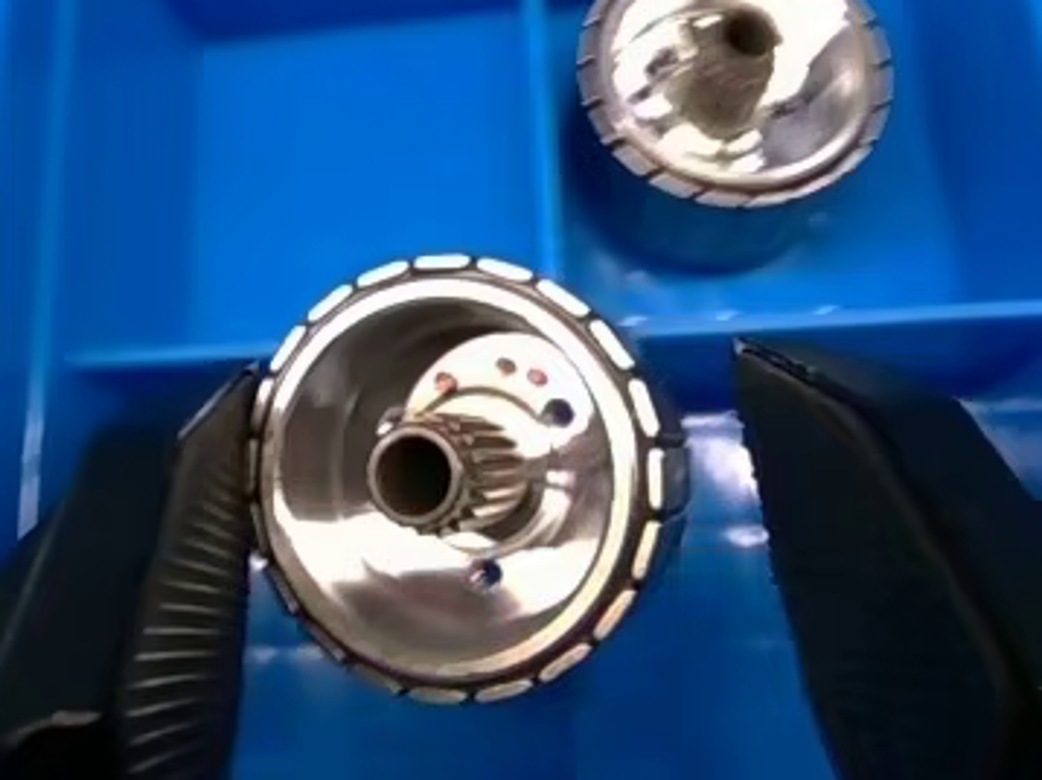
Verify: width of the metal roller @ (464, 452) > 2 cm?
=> yes
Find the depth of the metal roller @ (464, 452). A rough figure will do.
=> Its depth is about 10 cm.
